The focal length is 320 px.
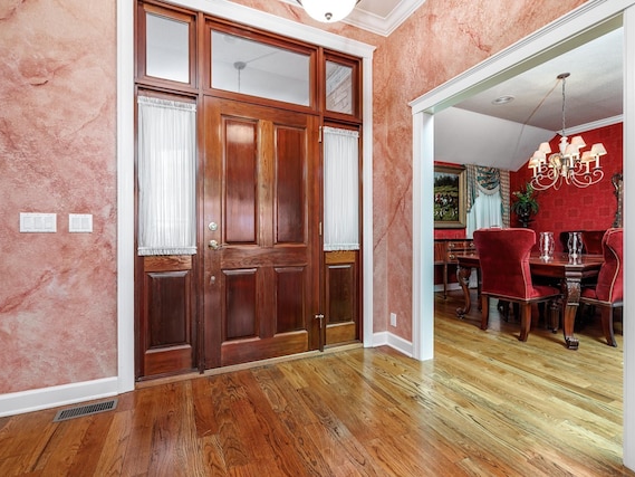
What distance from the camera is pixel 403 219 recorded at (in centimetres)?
286

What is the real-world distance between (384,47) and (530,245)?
2.29m

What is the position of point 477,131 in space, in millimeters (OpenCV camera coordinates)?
(2774, -1862, 5580)

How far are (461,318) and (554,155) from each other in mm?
2427

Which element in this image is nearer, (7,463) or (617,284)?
(7,463)

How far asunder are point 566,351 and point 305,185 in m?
2.72

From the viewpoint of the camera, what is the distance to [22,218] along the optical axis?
1942 mm

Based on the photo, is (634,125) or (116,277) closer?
(634,125)

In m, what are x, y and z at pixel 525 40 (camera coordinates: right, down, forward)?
(1.18, -1.12, 1.82)

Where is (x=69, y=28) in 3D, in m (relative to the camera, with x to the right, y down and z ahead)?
(-1.55, -1.31, 2.04)

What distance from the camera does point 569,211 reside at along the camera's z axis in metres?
5.99

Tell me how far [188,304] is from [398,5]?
301 cm

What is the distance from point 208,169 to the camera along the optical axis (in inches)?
96.0

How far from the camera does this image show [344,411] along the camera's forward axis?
1.91 metres

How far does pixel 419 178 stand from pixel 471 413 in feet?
5.63

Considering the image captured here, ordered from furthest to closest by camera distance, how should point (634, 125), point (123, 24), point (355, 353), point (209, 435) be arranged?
1. point (355, 353)
2. point (123, 24)
3. point (209, 435)
4. point (634, 125)

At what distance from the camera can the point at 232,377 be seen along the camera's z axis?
2.39 meters

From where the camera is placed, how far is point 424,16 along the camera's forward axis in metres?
2.59

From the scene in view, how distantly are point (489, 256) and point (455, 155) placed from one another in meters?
3.30

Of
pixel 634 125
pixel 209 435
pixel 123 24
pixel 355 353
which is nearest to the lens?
pixel 634 125

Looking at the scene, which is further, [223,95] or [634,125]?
[223,95]

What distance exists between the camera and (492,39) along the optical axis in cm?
204

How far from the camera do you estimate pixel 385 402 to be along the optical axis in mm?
2007
